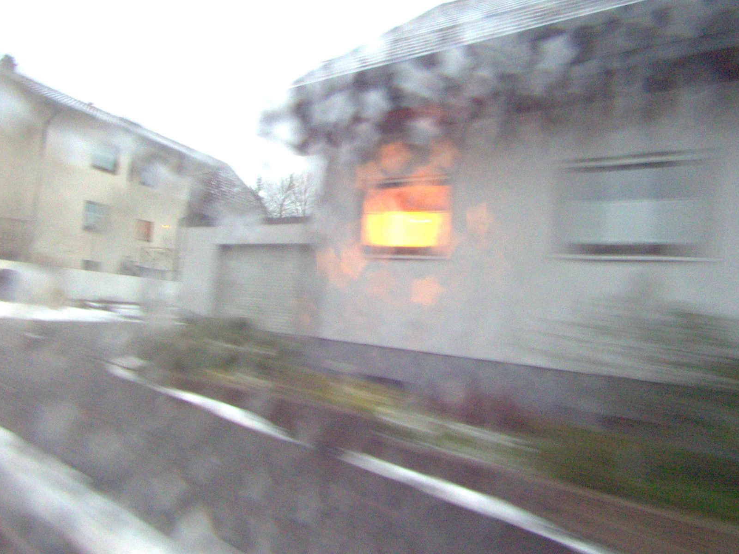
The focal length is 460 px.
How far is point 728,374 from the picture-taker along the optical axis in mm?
2821

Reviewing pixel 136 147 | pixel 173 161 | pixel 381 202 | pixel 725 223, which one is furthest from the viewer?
pixel 173 161

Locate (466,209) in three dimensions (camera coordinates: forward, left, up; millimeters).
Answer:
(5649, -1195, 803)

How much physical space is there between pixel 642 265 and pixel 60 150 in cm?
2239

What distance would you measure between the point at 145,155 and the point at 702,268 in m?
25.9

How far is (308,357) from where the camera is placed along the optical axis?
21.3 ft

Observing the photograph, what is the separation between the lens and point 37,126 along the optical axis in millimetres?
19676

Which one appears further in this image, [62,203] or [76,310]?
[62,203]

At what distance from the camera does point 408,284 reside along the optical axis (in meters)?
5.93

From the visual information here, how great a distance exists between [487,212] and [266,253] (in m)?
7.45

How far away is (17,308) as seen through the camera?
8867 millimetres

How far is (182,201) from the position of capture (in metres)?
26.4

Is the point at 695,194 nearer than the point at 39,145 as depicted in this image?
Yes

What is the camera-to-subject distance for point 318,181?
689cm

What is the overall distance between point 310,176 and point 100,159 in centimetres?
1869

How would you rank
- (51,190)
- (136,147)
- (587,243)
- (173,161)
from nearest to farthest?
(587,243), (51,190), (136,147), (173,161)

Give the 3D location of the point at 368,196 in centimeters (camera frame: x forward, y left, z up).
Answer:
(641, 2, 108)

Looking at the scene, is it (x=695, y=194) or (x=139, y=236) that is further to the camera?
(x=139, y=236)

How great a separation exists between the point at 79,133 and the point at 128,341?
55.1 ft

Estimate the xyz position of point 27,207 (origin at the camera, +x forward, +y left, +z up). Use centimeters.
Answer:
(1938, 1451, 286)

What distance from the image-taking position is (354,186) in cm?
653

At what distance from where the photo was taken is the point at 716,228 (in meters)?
4.35

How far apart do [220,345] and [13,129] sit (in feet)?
66.1
